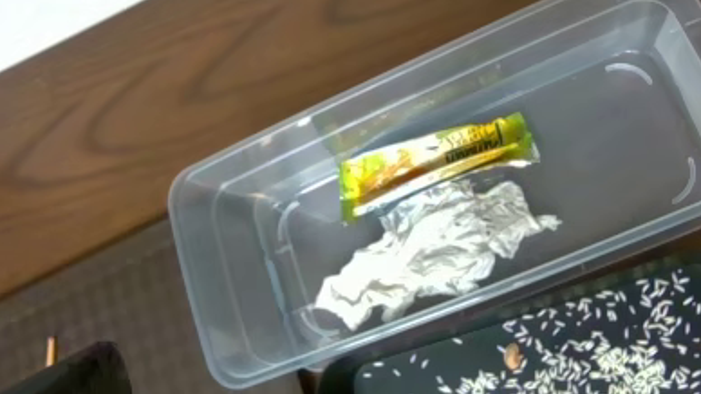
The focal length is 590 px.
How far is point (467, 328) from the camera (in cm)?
38.9
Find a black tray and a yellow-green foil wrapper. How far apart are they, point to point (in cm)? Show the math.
Black tray: pixel (457, 347), depth ≈ 38.9 cm
Yellow-green foil wrapper: pixel (398, 168), depth ≈ 39.4 cm
Difference in the image plane ≈ 12.5 cm
Depth difference = 39.4 − 38.9 = 0.5 cm
Distance = √(difference in the image plane² + depth difference²) = √(12.5² + 0.5²) = 12.5 cm
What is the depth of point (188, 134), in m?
0.479
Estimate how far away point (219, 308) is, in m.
0.342
